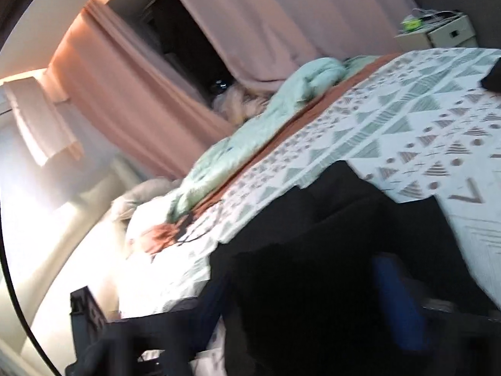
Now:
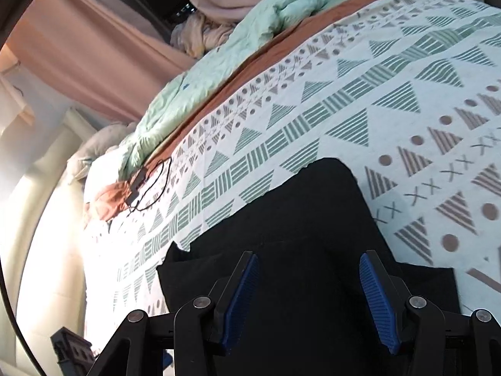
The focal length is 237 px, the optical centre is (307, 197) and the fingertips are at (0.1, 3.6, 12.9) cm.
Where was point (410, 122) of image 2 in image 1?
[405, 137]
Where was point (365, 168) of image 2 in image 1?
[378, 168]
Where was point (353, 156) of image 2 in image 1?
[370, 164]
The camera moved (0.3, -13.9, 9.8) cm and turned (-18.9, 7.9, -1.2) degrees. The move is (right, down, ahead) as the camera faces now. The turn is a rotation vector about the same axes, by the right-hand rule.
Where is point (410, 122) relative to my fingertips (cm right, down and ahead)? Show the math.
Same point in image 1: (405, 137)
Lens distortion: large, but it mostly cancels out here
Without the rotation = (405, 137) rotated by (18.9, -7.9, 1.2) degrees = (382, 50)
Shift in y = 50 - 122 = -72 px
Pixels from centre = 50 - 197 = -147 px
Depth = (focal length * move down - pixels from centre * move ahead) / shift = (237 * (-13.9) - (-147) * 9.8) / (-72) = (-3294.3 - (-1440.6)) / (-72) = -1853.7 / (-72) = 25.7 cm
Right of the camera ~ 12.4 cm
Down from the camera ~ -9.0 cm
From the fingertips = (right, down, depth) - fingertips = (12.4, -9.0, 25.7) - (0.1, 3.6, 12.9) = (12.3, -12.6, 12.8) cm
Would the fingertips close on that exact spot? no
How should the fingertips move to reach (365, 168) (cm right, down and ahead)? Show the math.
Same point in image 1: (378, 168)
Lens distortion: small
Without the rotation = (378, 168) rotated by (18.9, -7.9, 1.2) degrees = (350, 86)
Shift in y = 86 - 168 = -82 px
Pixels from centre = 86 - 197 = -111 px
Depth = (focal length * move down - pixels from centre * move ahead) / shift = (237 * (-13.9) - (-111) * 9.8) / (-82) = (-3294.3 - (-1087.8)) / (-82) = -2206.5 / (-82) = 26.9 cm
Right of the camera ~ 6.7 cm
Down from the camera ~ -3.4 cm
From the fingertips = (right, down, depth) - fingertips = (6.7, -3.4, 26.9) - (0.1, 3.6, 12.9) = (6.6, -7.0, 14.0) cm
Would the fingertips close on that exact spot? no
